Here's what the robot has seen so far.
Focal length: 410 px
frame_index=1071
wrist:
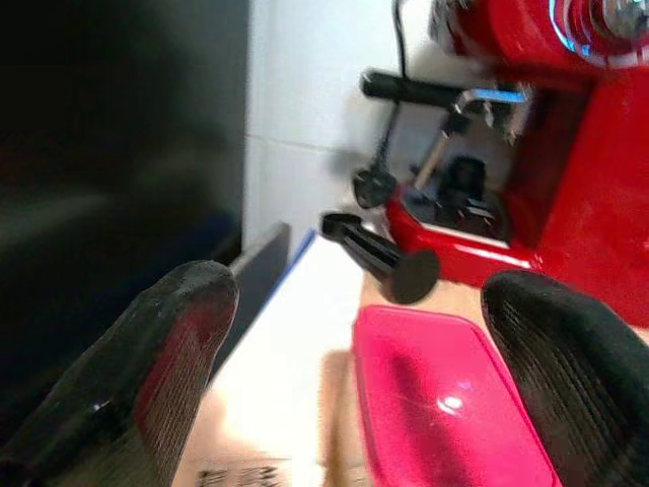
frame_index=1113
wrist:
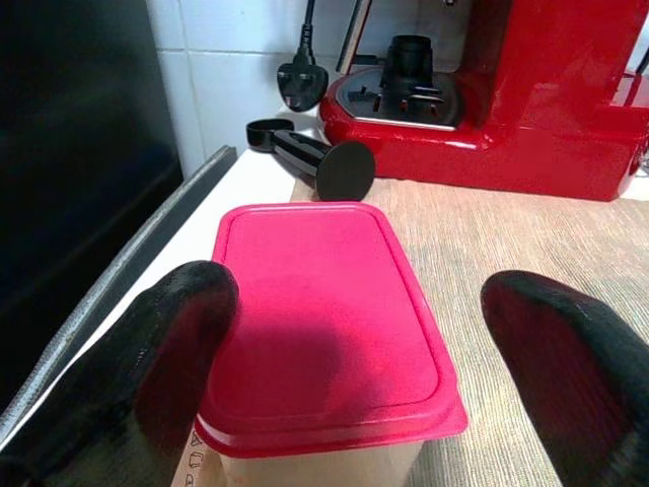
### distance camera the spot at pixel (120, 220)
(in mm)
429

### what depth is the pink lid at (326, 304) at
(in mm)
120

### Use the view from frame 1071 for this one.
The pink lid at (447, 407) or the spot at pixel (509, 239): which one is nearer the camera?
pink lid at (447, 407)

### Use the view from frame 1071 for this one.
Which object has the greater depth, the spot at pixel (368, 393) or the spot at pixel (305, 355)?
spot at pixel (305, 355)

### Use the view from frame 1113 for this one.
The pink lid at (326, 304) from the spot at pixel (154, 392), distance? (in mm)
62

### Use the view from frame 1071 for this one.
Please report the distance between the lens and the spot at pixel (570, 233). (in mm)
343

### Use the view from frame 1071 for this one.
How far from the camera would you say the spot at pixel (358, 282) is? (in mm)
352

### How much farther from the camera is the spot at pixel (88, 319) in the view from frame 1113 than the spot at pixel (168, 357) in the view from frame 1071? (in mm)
191

